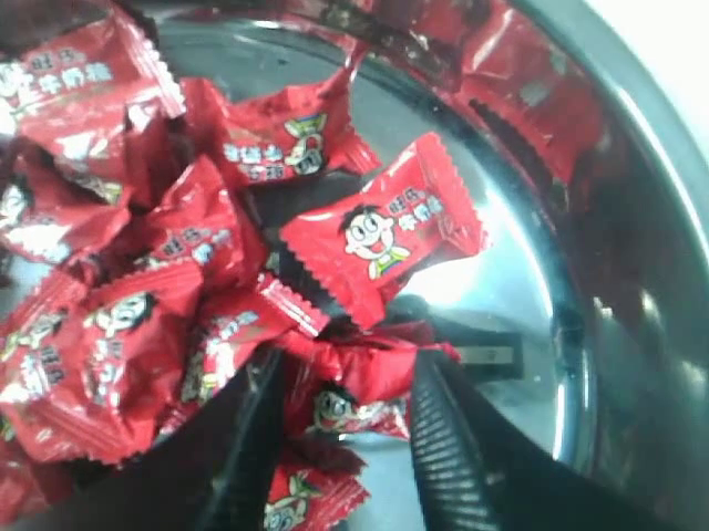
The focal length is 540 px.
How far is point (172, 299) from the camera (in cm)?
11.5
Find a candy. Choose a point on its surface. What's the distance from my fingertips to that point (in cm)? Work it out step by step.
Where the fingertips would meet: at (350, 386), depth ≈ 12.0 cm
Candy: at (360, 243), depth ≈ 12.7 cm
Ahead = object depth - fingertip depth = 12.7 - 12.0 = 0.7 cm
Right of the fingertips ≈ 0.2 cm
Down from the fingertips ≈ -3.1 cm
Total distance = √(ahead² + right² + down²) = √(0.7² + 0.2² + (-3.1)²) = 3.2 cm
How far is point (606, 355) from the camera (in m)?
0.132
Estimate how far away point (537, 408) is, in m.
0.141
